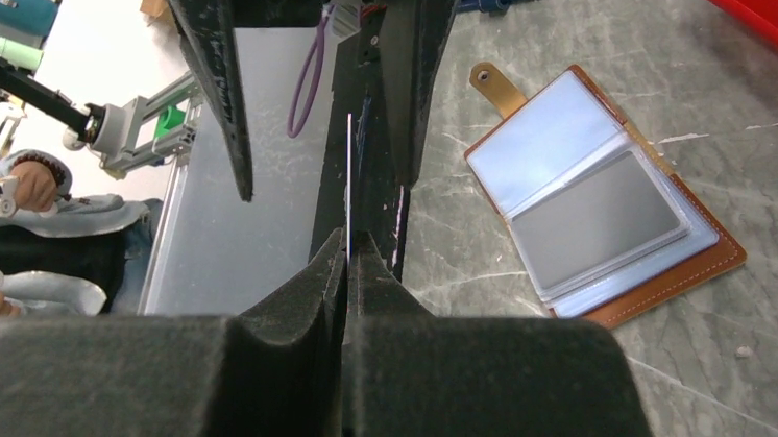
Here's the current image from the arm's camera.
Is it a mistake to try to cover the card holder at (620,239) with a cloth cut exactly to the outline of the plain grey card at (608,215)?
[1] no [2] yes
2
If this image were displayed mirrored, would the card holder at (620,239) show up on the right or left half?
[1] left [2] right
1
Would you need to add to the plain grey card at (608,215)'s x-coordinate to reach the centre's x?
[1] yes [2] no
2
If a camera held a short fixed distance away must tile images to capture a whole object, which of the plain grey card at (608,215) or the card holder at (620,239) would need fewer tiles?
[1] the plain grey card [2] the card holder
1
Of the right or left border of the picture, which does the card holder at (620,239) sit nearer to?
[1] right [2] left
1
